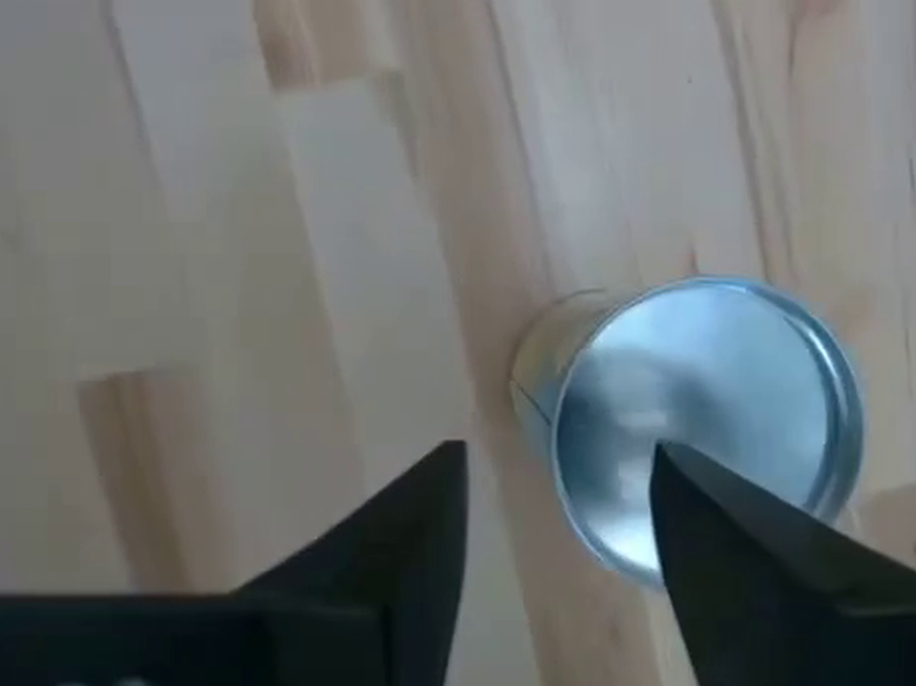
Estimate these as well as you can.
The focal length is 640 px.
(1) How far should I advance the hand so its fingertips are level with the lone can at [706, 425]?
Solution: 22 mm
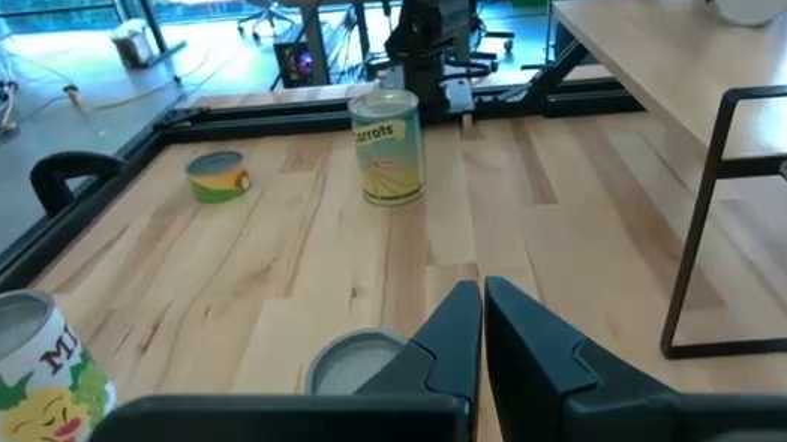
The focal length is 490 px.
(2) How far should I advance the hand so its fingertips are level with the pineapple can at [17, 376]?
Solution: 114 mm
